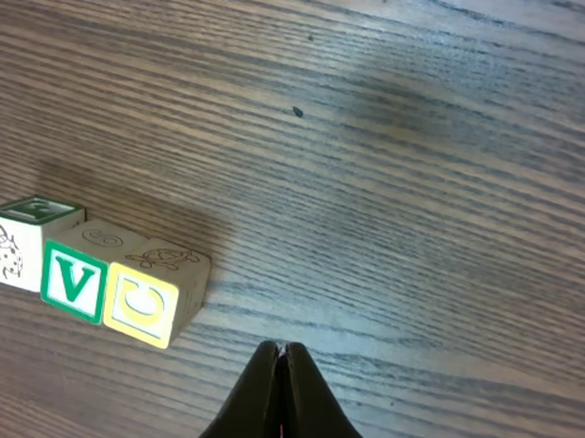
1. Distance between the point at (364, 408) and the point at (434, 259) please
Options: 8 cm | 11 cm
8 cm
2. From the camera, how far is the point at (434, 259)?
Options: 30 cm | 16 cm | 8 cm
16 cm
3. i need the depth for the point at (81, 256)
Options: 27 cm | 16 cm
16 cm
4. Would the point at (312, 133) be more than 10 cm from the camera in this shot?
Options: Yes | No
Yes
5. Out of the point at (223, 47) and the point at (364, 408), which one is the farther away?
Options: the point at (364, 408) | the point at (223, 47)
the point at (364, 408)
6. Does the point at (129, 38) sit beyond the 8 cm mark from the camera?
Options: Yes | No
Yes
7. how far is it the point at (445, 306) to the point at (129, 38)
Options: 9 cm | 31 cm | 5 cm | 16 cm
16 cm
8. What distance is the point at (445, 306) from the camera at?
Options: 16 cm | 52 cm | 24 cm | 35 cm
16 cm
